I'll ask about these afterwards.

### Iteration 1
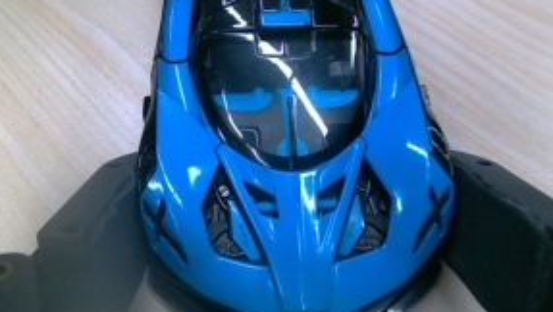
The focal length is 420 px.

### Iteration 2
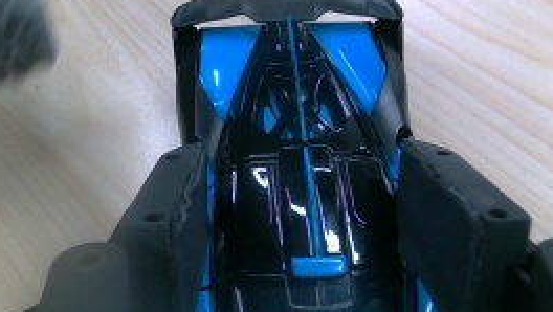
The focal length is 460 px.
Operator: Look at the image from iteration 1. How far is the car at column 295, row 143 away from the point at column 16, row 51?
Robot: 0.112 meters
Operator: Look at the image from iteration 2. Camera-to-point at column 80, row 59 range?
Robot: 0.169 meters
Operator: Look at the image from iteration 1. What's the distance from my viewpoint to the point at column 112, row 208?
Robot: 0.069 meters
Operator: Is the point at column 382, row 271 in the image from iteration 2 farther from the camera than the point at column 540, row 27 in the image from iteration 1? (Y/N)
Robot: N
